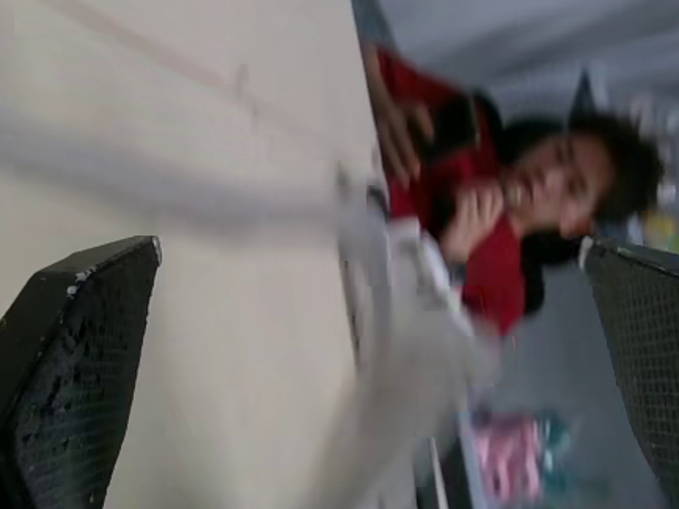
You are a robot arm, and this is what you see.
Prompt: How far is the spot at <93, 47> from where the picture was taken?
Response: 18.4 cm

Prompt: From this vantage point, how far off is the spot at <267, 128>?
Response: 33.3 cm

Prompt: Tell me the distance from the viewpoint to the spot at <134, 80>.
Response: 20.4 cm

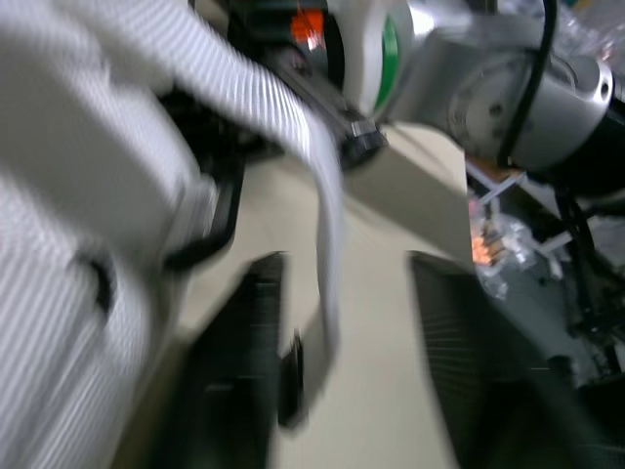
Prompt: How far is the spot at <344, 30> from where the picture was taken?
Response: 12.6 cm

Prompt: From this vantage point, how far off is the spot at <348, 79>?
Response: 13.5 cm

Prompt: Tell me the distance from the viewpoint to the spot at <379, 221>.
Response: 21.0 cm

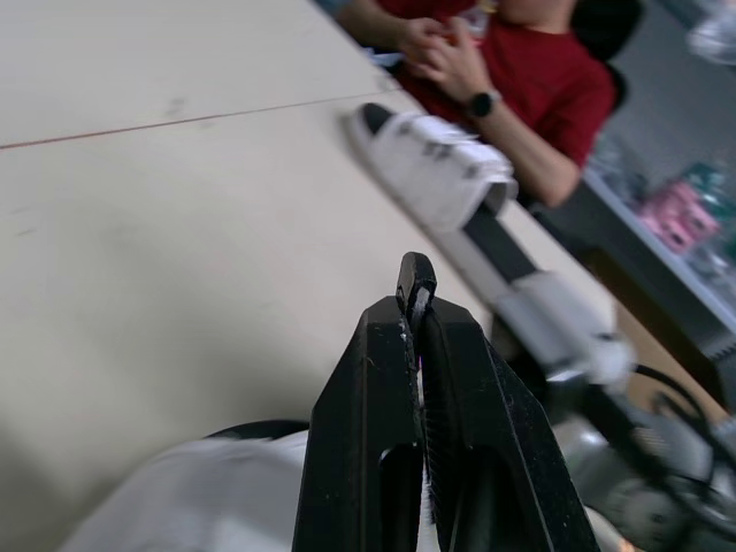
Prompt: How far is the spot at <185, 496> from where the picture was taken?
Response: 11.5 cm

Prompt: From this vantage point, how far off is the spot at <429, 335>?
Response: 8.2 cm

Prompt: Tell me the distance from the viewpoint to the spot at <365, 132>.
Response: 41.7 cm

